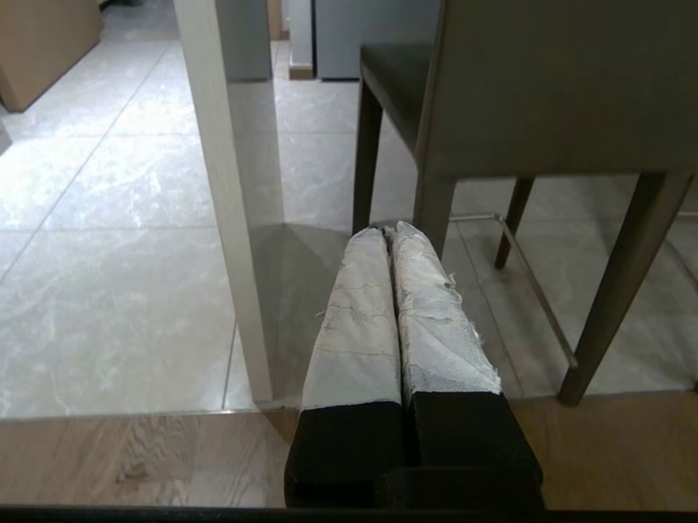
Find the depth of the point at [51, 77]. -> Around 200.3 centimeters
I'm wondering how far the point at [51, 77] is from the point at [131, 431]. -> Around 184.3 centimeters
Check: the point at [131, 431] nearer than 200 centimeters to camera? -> Yes
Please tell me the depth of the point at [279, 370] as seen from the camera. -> Around 94.5 centimeters
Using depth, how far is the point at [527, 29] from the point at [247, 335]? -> Around 57.3 centimeters
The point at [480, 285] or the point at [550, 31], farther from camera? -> The point at [480, 285]
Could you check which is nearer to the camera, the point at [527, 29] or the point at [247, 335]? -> The point at [527, 29]
